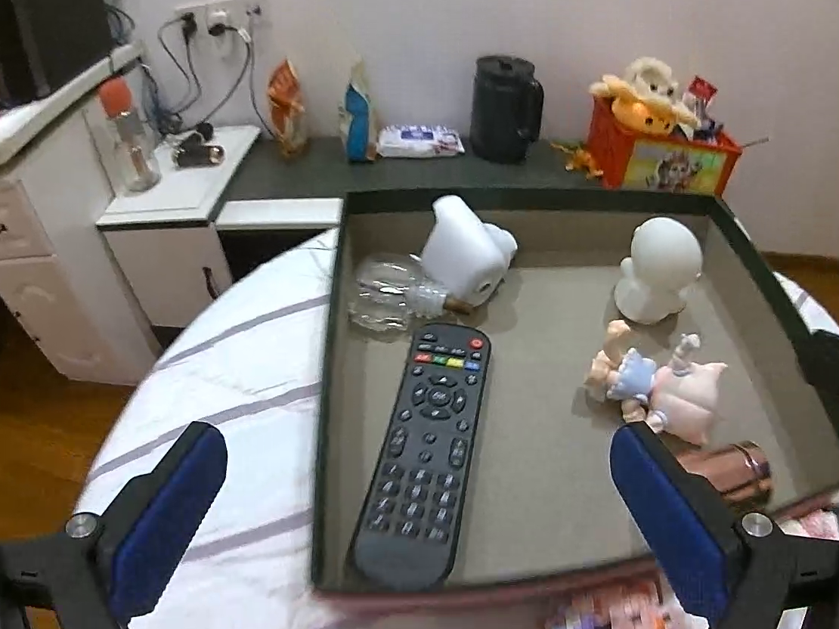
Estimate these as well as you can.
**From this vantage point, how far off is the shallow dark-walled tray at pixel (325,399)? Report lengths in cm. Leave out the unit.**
19.7

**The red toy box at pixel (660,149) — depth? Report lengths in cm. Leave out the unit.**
86.1

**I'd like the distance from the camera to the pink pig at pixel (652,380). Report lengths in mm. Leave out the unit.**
223

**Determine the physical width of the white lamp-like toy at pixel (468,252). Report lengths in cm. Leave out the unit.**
5.1

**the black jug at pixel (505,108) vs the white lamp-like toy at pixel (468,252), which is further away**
black jug

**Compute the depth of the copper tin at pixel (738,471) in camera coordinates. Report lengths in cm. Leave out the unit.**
16.2

